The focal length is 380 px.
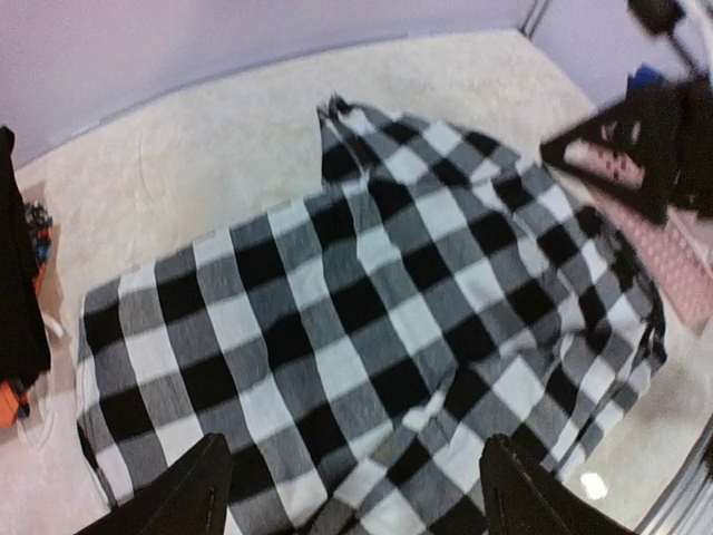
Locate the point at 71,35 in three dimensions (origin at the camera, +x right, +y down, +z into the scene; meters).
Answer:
(-0.305, -0.245, 0.280)

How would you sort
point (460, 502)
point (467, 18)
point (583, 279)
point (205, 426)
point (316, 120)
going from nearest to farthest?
point (460, 502) < point (205, 426) < point (583, 279) < point (316, 120) < point (467, 18)

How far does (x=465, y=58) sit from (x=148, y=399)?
0.60 m

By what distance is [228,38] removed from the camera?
402mm

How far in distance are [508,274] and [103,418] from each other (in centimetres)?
38.8

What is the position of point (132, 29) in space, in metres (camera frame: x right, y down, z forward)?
(-0.249, -0.260, 0.320)

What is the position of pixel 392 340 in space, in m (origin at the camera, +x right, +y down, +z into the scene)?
(0.033, 0.067, 0.315)

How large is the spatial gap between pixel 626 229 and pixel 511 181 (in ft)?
0.59

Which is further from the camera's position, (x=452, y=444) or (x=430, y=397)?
(x=430, y=397)

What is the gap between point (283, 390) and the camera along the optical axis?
10.58 inches

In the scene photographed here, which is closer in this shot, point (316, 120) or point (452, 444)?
point (452, 444)

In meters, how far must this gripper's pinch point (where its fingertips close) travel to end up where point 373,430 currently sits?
0.20

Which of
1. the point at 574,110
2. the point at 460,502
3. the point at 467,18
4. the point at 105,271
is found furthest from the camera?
the point at 467,18

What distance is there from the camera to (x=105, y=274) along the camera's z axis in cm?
30.8

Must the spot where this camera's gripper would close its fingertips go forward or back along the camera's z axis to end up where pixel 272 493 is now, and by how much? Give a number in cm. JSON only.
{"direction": "forward", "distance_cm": 14.7}

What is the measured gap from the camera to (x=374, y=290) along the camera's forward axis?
1.082 ft

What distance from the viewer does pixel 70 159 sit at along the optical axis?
0.35 meters

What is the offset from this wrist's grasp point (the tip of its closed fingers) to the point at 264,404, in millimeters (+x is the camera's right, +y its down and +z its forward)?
(-68, 56, 177)

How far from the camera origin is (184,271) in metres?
0.31

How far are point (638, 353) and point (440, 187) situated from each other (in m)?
0.28

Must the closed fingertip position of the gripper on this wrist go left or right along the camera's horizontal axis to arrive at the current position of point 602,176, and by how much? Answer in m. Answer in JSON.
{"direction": "right", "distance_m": 0.123}

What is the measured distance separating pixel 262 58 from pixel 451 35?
31.3 centimetres

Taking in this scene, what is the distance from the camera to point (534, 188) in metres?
0.39

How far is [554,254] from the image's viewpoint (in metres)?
0.36

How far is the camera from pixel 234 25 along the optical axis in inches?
15.32

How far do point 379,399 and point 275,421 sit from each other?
8.4 centimetres

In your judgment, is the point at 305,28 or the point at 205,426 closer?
the point at 205,426
